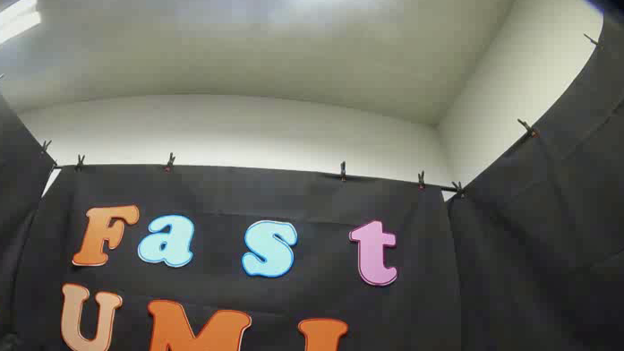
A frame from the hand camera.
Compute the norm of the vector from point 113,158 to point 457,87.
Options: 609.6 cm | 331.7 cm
331.7 cm
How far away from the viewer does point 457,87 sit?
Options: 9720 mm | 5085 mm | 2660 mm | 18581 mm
2660 mm
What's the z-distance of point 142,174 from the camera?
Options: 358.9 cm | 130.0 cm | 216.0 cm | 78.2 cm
130.0 cm
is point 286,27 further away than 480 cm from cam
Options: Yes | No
No
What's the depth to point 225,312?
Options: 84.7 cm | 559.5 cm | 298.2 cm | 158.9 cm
84.7 cm
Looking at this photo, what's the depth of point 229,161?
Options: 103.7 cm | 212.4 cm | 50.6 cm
212.4 cm
